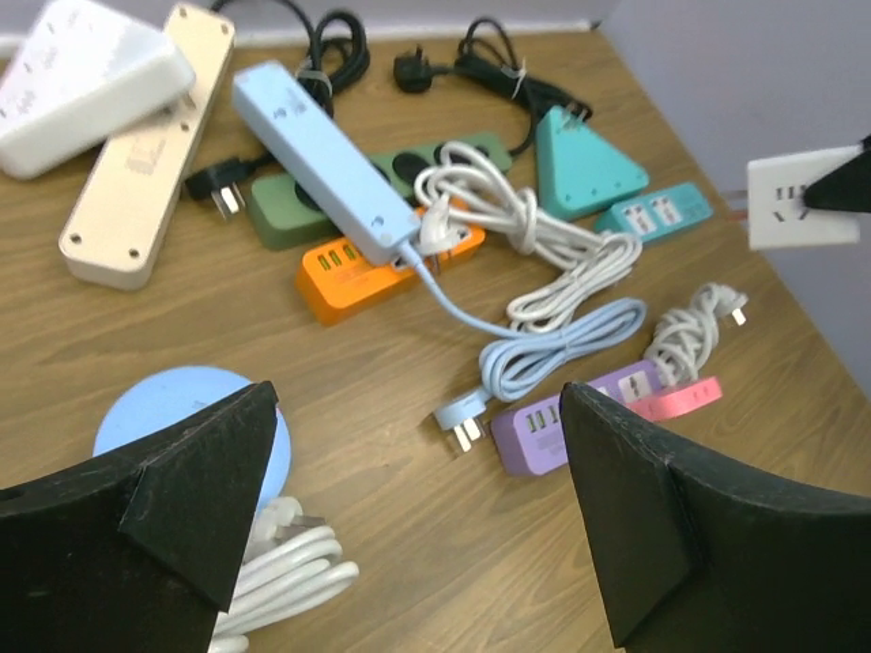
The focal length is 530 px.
Compared with the white socket strip at (x=110, y=241), the purple power strip at (x=527, y=434) sits to the right in the photo.
For the white socket strip at (x=110, y=241) versus the purple power strip at (x=527, y=434) in the camera frame, the vertical direction is up.
